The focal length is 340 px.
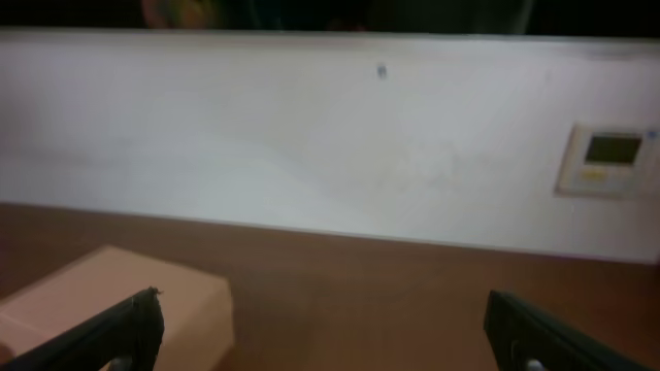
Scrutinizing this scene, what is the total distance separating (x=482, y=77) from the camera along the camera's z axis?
0.573m

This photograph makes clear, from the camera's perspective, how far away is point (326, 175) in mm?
675

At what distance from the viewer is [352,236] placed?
2.324 feet

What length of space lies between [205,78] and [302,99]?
19.1 cm

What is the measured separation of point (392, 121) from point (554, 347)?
0.576 m

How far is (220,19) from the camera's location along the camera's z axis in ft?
2.136

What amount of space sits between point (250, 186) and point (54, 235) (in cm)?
40.4

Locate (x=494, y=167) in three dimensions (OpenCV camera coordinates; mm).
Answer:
(313, -32, 624)

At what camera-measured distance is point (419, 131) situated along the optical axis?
0.619 m

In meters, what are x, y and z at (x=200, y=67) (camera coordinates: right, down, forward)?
(-0.239, -0.221, 0.629)

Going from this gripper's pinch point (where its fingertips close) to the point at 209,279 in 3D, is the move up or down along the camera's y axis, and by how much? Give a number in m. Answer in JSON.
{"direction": "down", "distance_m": 0.081}

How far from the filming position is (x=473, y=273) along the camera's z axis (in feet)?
1.968

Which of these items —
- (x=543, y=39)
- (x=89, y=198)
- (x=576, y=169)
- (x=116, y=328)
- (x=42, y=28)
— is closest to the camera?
(x=116, y=328)

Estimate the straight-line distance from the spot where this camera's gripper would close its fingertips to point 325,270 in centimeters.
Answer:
51.4

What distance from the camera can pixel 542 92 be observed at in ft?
1.864

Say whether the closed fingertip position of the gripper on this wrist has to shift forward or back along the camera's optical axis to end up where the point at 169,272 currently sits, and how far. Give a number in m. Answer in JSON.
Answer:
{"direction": "forward", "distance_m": 0.317}

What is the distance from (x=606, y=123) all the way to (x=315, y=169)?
1.712ft

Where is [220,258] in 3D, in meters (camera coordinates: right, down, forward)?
(-0.198, 0.137, 0.619)

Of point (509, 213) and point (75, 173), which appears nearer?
point (509, 213)

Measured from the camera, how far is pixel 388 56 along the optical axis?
0.580 meters

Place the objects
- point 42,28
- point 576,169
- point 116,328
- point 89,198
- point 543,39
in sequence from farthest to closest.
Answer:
1. point 89,198
2. point 42,28
3. point 576,169
4. point 543,39
5. point 116,328

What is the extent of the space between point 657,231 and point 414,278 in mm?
479

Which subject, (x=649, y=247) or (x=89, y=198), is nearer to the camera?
(x=649, y=247)

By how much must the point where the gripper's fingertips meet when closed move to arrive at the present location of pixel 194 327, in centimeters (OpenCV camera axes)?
(-14.1, 11.7, 25.9)

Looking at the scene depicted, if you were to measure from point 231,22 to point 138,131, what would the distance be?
11.64 inches

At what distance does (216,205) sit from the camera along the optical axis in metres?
0.736
